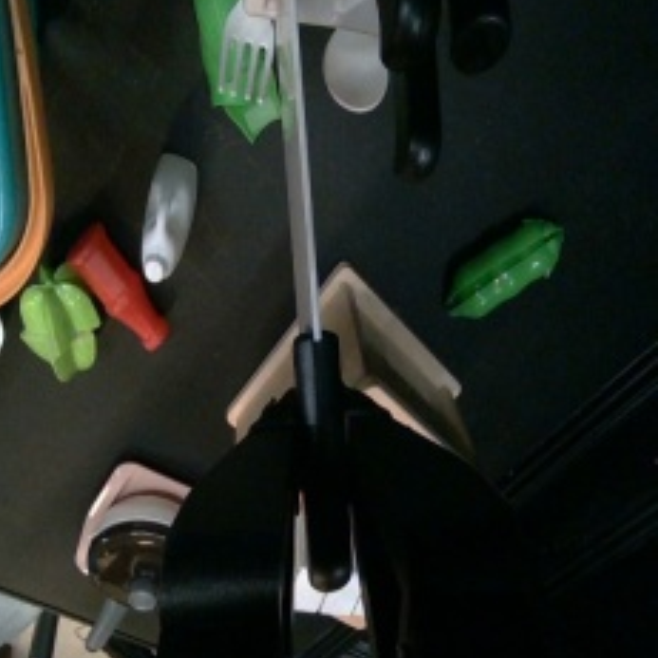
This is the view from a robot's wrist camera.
<question>Ranking the objects by how close they appear to the image's bottom edge, closest first, does the black handle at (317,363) rank above the white bottle at (172,192)?</question>
<answer>yes</answer>
<question>Were the white bottle at (172,192) and the black handle swapped, would the camera then see the black handle to the right or left of the white bottle at (172,192)?</question>
<answer>left</answer>
<question>Would the camera flash's light be weaker by the time it reached the white bottle at (172,192) than at the black handle?</question>
<answer>yes</answer>
<question>Tap the white bottle at (172,192) on its side nearest the black handle. Does it scoot right or left as the camera sees it?</question>
<answer>left</answer>
